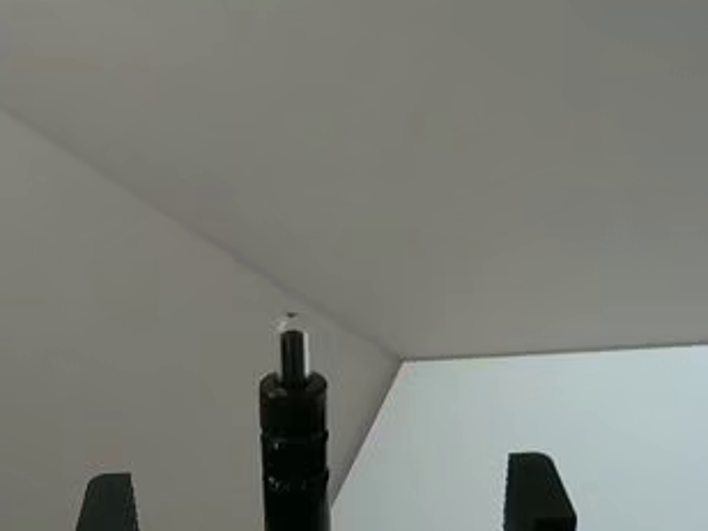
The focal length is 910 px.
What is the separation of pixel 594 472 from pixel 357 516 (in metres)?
0.321

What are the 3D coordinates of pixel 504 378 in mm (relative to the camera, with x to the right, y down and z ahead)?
(119, 89, 738)

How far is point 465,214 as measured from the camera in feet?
1.783

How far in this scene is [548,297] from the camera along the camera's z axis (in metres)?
0.601

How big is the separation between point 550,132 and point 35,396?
0.582 m

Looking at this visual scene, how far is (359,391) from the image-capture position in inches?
36.70

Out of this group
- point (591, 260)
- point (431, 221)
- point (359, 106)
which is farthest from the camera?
point (431, 221)

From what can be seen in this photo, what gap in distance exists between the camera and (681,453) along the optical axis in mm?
519

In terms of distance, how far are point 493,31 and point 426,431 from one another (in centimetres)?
51.1

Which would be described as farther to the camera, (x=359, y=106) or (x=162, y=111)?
(x=162, y=111)

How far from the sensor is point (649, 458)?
1.779 feet

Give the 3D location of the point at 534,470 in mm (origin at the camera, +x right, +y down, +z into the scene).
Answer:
(34, 38, 174)

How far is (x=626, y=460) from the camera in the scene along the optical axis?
0.557 metres

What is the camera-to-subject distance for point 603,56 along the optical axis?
1.133 ft

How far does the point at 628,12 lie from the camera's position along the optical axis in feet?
1.041

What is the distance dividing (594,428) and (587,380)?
44 mm

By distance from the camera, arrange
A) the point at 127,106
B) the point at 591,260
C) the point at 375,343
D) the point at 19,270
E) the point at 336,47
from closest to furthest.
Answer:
the point at 336,47, the point at 591,260, the point at 127,106, the point at 19,270, the point at 375,343

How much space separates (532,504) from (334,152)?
0.400 metres

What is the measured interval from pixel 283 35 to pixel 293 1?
3.5cm

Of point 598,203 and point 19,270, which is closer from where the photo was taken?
point 598,203

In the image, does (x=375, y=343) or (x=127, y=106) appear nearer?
(x=127, y=106)

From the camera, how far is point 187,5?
18.03 inches

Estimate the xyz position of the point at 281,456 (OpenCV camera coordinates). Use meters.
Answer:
(-0.013, 0.033, 0.157)
